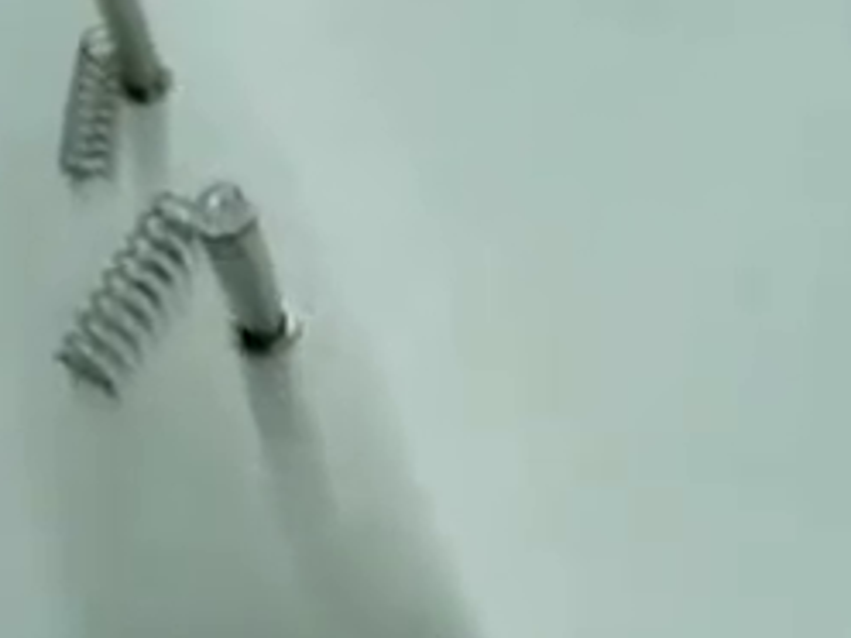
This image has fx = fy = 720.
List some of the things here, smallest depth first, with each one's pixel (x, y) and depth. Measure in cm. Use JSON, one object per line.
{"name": "metal coil spring", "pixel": [142, 279], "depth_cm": 17.9}
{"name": "metal coil spring", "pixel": [90, 114], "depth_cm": 19.5}

